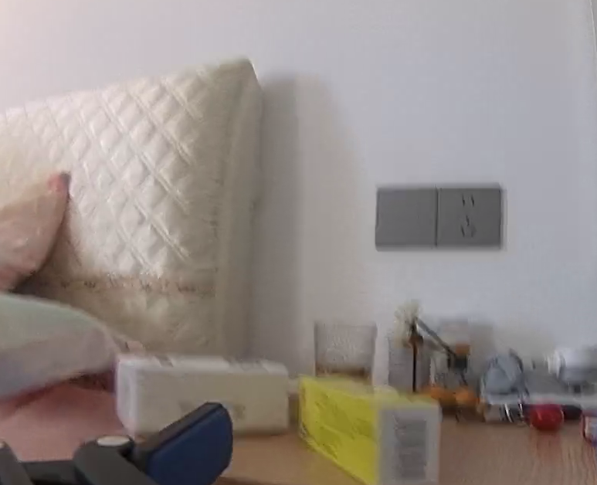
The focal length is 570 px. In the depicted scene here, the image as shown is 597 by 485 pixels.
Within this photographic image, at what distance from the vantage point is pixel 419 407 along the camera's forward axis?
31.0 cm

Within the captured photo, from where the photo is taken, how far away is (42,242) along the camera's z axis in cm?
81.1

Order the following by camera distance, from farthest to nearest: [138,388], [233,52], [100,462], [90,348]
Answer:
[233,52]
[90,348]
[138,388]
[100,462]

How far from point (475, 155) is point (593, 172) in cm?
16.2

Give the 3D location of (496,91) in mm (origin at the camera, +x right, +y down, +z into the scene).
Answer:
(269, -214, 745)

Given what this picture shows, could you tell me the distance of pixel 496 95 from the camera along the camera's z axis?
2.443 feet

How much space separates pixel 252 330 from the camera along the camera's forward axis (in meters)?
0.849

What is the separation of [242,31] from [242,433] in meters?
0.711

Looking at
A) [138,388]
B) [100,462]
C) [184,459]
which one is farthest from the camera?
[138,388]

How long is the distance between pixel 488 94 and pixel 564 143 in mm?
127

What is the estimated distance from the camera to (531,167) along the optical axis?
0.711m

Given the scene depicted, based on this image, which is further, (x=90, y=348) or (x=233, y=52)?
(x=233, y=52)

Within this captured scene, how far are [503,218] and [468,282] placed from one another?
0.316ft

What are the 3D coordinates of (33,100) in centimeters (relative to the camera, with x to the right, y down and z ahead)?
(-59.7, -31.2, 115.0)

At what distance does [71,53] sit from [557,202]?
0.998 meters

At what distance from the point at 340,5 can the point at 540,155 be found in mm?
404

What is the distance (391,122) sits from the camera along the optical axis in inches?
31.69

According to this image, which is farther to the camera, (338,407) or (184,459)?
(338,407)

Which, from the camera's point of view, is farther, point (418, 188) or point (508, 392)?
point (418, 188)

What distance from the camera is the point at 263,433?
461 millimetres

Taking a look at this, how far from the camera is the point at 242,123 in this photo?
2.720 ft

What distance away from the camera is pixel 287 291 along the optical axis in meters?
0.835

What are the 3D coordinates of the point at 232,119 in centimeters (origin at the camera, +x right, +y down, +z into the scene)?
(-9.8, -17.7, 81.8)
